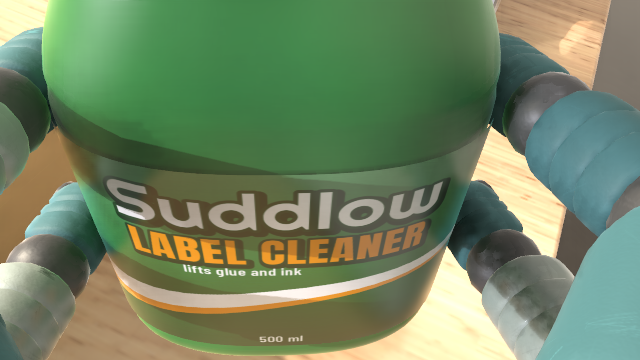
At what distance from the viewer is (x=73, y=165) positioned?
103 millimetres

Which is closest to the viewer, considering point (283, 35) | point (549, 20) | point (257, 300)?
point (283, 35)

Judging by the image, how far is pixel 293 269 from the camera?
113 millimetres

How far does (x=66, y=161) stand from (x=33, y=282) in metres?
0.118

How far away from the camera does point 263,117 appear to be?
0.276ft

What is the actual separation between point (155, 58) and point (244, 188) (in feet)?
0.084

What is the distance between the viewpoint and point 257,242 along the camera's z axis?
10.5cm

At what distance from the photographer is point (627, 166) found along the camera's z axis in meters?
0.079

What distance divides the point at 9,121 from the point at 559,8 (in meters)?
0.388

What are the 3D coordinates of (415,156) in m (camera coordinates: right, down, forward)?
(0.016, -0.004, 0.094)

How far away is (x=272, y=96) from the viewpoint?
0.082m

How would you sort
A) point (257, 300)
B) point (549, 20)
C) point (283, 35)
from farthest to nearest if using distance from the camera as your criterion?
point (549, 20)
point (257, 300)
point (283, 35)

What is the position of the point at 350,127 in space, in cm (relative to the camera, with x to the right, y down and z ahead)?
(0.5, -0.8, 8.7)

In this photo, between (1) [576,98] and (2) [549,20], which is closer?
(1) [576,98]

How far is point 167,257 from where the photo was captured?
111mm

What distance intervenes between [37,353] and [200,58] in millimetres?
62

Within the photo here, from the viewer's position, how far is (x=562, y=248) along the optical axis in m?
0.808

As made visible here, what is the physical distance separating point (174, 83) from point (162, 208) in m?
0.027

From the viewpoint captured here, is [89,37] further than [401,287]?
No

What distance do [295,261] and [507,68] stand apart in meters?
0.053

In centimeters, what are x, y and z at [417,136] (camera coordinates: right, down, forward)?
(1.6, -0.7, 9.1)

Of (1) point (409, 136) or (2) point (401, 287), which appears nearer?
(1) point (409, 136)

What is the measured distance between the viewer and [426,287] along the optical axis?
0.138 metres
